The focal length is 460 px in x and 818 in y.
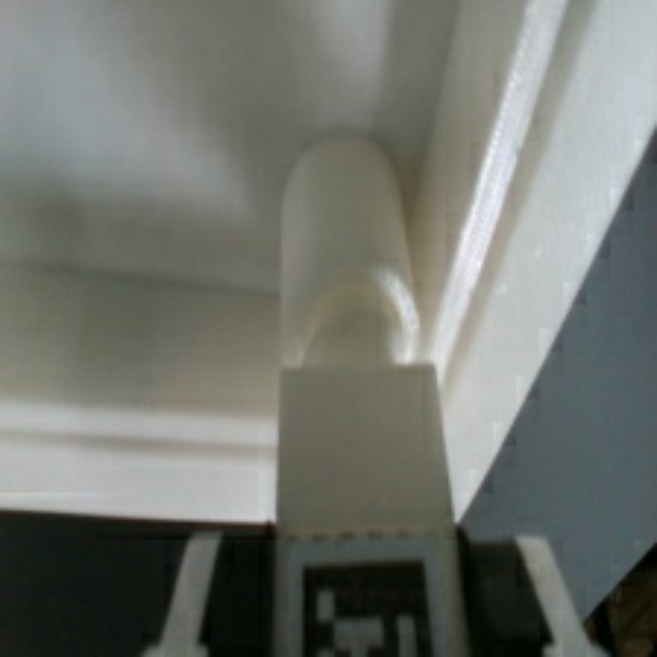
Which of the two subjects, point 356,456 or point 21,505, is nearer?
point 356,456

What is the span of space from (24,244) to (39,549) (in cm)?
10.9

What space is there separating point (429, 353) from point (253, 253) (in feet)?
0.171

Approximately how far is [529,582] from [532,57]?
0.165 ft

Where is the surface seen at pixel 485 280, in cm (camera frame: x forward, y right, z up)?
(10.4, 3.4, 0.5)

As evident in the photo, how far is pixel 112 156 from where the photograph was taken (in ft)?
0.380

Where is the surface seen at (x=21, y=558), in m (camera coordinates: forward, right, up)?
(0.201, -0.135, -0.057)

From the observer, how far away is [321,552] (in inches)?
2.72

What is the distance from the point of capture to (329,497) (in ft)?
0.237

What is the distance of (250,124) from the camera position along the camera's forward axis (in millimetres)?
115

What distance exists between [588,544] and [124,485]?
0.217 m

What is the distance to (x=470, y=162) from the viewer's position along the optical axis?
97 mm

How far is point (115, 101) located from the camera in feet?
0.359

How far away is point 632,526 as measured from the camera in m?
0.230

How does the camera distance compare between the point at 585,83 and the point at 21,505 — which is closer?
the point at 585,83

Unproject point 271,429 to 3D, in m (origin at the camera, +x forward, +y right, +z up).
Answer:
(0.125, -0.017, -0.016)

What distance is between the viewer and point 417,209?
127mm

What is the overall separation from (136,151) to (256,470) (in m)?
0.057

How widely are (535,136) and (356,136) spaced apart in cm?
4.5

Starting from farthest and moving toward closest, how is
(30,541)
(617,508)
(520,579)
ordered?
1. (617,508)
2. (30,541)
3. (520,579)

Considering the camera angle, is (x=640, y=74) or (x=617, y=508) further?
(x=617, y=508)

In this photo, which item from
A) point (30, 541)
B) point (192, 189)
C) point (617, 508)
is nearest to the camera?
point (192, 189)

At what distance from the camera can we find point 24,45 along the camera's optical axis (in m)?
0.102
